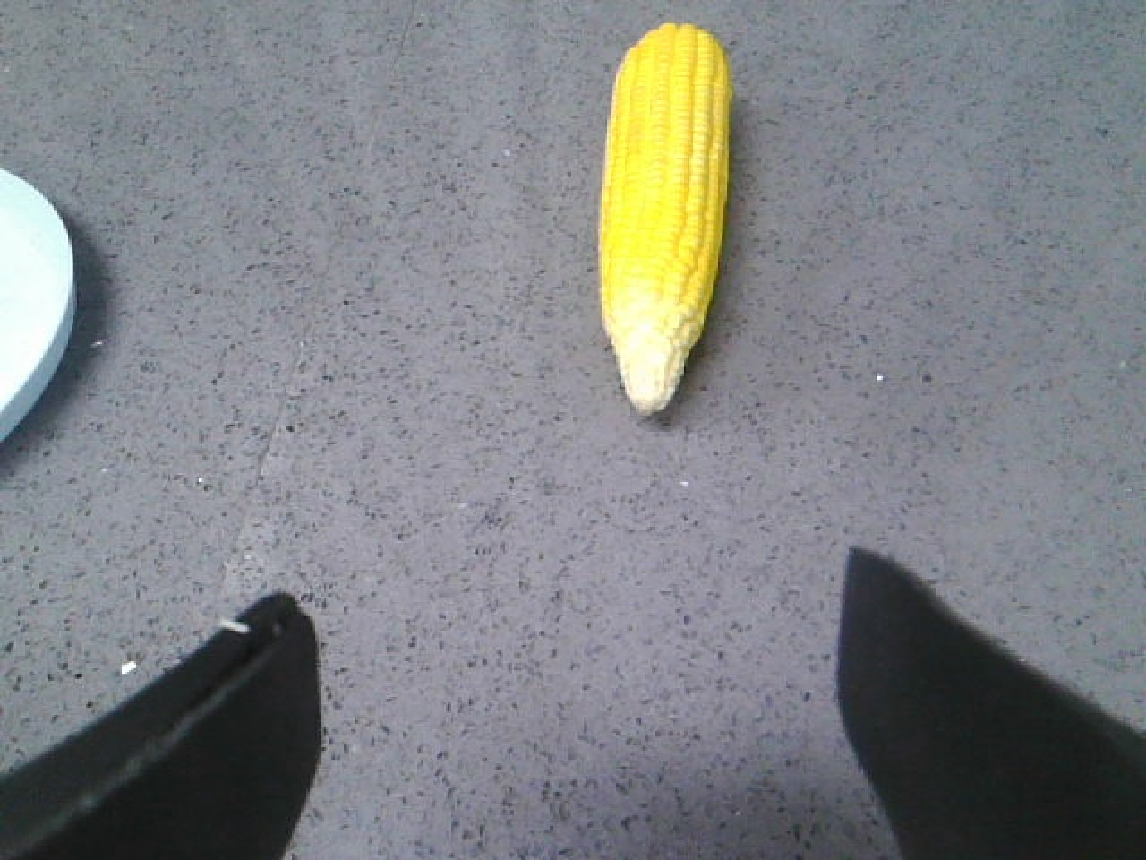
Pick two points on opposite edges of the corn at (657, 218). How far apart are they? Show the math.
Actual span ≈ 4.5 cm
Endpoints: (602, 214), (721, 223)
Apparent span = √((721 - 602)² + (223 - 214)²) = 119 px
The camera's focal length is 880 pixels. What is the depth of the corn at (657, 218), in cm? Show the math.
Depth = focal length · actual span / apparent span = 880 · 4.5 / 119 = 33.3 cm
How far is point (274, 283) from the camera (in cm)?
35.8
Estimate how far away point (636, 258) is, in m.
0.309
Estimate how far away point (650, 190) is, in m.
0.323
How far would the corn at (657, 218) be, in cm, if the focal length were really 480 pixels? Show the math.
Depth = focal length · actual span / apparent span = 480 · 4.5 / 119 = 18.2 cm
